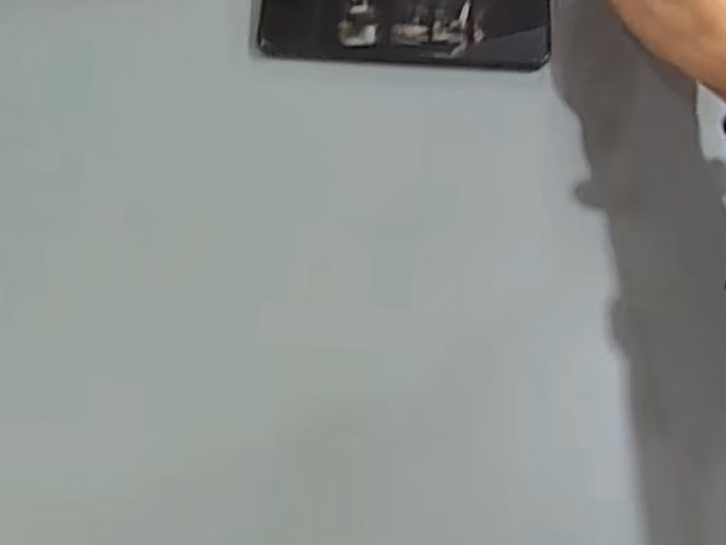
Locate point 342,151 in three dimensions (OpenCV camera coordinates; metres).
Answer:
(-0.011, -0.066, 0.416)

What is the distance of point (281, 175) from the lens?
1.343 feet

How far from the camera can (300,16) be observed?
435mm

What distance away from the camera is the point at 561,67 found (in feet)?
1.435

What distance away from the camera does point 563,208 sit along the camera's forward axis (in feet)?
1.350

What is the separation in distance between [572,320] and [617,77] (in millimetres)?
144

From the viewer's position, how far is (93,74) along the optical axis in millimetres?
397

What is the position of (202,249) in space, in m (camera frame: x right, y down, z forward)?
(-0.081, -0.013, 0.399)

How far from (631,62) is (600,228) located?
104 mm

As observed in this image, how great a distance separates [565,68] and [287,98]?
0.159 m

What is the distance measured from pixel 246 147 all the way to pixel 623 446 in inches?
9.26

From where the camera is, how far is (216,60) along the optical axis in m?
0.422

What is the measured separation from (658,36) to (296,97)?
0.189 metres

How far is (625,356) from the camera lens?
0.385 metres

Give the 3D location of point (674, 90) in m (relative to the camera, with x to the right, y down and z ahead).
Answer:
(0.173, -0.103, 0.429)

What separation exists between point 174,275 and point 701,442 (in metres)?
0.263

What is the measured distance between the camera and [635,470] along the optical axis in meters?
0.372

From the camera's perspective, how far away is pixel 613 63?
436mm
